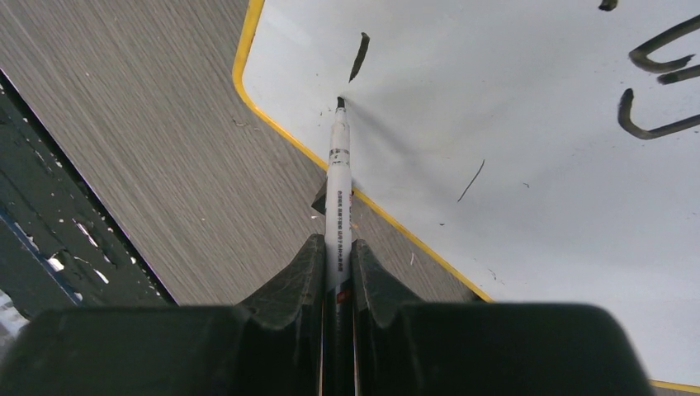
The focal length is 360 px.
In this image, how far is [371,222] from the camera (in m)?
0.251

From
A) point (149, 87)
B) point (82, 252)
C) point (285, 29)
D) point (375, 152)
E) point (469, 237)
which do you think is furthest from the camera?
point (82, 252)

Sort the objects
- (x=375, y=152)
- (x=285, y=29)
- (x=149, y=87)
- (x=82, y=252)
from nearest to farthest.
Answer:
(x=285, y=29) < (x=375, y=152) < (x=149, y=87) < (x=82, y=252)

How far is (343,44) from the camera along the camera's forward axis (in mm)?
142

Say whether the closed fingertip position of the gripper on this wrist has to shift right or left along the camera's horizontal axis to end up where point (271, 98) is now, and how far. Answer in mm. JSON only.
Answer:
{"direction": "left", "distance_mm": 37}

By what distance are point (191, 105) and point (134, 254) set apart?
121 mm

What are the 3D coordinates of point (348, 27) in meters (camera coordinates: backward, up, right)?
(-0.135, 0.066, 0.001)

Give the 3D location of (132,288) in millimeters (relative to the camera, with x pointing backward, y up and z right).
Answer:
(-269, -65, -162)

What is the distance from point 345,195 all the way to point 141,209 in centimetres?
18.6

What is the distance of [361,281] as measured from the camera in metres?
0.096

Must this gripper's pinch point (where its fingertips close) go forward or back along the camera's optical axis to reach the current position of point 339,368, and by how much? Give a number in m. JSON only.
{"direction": "back", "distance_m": 0.054}

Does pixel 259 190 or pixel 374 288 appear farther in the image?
pixel 259 190

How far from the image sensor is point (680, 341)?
18.4 cm

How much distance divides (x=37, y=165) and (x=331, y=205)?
0.769 feet

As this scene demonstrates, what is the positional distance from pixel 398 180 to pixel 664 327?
0.156 metres

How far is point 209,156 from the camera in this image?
23.9cm

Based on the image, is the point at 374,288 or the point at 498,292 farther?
the point at 498,292

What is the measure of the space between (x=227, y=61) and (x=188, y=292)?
170 mm

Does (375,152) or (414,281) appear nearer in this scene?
(375,152)

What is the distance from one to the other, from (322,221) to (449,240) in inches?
3.44

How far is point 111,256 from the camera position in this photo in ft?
0.860

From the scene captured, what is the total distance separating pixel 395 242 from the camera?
0.255m

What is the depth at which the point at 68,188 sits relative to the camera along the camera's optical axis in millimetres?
246

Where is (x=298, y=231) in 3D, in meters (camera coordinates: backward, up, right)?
(-0.254, -0.020, -0.034)

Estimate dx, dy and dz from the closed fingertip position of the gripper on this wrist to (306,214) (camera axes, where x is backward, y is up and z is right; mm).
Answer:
(-101, 10, -24)

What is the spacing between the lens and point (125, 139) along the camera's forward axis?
0.236 meters

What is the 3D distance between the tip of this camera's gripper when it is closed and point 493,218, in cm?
8.4
